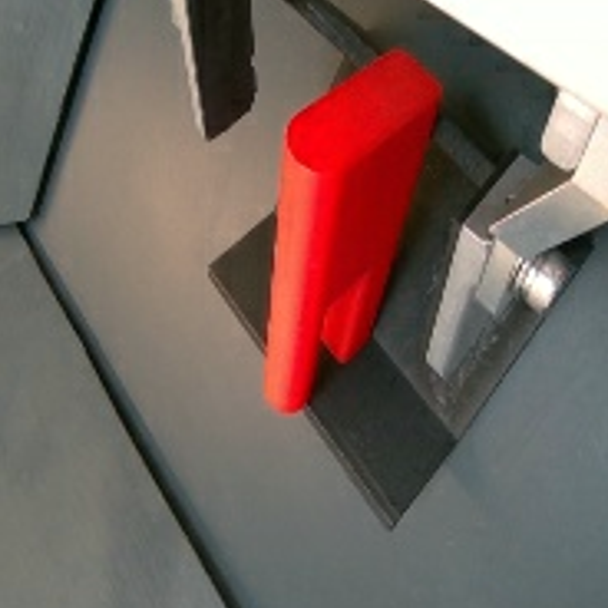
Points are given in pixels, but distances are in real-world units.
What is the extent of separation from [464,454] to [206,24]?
16.3 cm

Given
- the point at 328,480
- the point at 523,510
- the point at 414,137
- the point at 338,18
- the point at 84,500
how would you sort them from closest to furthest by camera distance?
the point at 414,137
the point at 338,18
the point at 523,510
the point at 328,480
the point at 84,500

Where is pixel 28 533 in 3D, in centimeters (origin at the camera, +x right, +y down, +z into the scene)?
(-16.4, 10.3, 30.2)

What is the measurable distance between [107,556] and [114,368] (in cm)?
9.1

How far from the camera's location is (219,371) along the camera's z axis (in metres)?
0.29

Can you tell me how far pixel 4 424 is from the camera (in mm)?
327

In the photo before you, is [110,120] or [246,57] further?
[110,120]

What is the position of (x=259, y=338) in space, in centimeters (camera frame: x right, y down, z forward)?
(-2.0, 1.2, 23.0)

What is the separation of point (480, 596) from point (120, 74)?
0.30 metres

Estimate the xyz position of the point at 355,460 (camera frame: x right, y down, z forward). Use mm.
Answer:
(21, 48, 209)

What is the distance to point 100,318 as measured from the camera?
1.136 ft

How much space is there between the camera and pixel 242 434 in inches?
11.24

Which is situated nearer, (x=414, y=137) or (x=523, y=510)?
(x=414, y=137)

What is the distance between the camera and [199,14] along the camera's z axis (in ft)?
0.47

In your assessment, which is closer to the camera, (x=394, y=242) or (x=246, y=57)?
(x=246, y=57)

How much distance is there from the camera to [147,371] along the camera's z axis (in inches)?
12.78

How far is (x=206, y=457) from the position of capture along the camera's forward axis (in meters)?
0.30

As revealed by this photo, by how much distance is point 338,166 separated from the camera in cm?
13.2

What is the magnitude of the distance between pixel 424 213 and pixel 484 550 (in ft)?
0.36

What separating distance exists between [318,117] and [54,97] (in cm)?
27.4

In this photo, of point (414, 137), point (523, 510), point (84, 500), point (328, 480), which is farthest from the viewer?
point (84, 500)

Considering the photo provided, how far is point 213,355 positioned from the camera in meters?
0.29

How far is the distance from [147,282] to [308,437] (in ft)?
0.43
